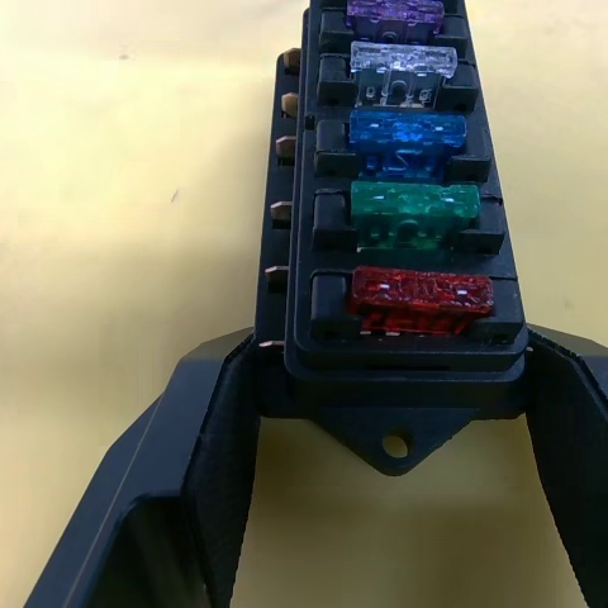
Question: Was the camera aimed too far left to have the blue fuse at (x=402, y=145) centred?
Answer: yes

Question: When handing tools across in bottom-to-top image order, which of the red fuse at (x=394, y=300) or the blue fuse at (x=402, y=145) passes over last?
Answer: the blue fuse

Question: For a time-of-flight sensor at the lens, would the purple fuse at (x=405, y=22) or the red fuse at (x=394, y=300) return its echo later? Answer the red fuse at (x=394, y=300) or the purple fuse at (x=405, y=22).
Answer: the purple fuse

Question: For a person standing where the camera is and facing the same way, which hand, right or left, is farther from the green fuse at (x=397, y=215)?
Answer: left

